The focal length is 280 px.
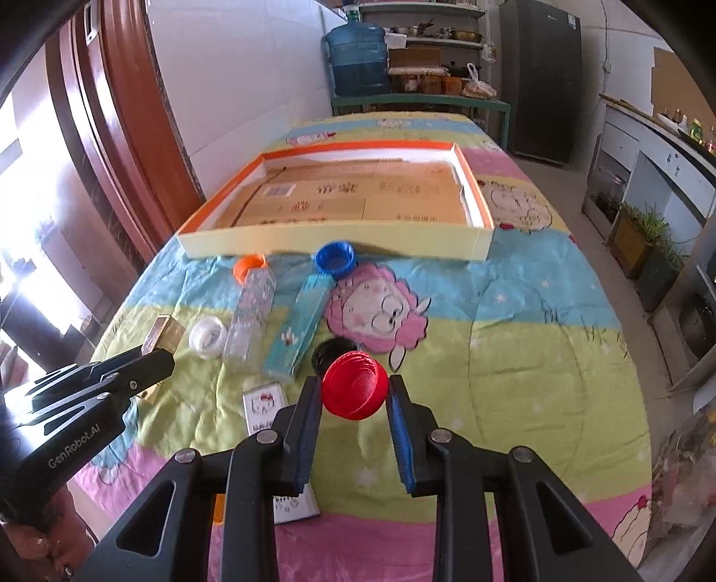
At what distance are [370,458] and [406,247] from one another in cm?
15.4

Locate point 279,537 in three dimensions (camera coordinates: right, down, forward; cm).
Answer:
(-3.9, 11.4, 10.2)

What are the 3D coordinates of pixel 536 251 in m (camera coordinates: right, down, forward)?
(0.167, -0.056, 0.208)

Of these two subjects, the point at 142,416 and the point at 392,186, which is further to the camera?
the point at 392,186

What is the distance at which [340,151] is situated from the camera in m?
0.357

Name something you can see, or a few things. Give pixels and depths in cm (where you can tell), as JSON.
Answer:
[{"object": "red cap", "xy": [354, 391], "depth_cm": 10.7}, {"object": "white box", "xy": [269, 412]}, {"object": "black cap", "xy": [331, 352]}]

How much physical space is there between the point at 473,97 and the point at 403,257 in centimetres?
122.1

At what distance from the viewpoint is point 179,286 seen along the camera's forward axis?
23.4cm

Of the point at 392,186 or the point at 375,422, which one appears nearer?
the point at 375,422

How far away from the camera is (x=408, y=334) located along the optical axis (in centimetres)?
17.2

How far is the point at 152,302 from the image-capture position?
0.226 metres

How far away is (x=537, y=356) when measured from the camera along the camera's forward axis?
148 millimetres

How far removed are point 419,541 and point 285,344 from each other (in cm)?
13.6

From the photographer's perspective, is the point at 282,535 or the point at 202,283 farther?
the point at 202,283

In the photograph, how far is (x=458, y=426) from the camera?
13.0 centimetres

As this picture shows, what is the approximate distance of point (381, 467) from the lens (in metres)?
0.123

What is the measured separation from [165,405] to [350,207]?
249mm

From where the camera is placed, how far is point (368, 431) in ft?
0.446
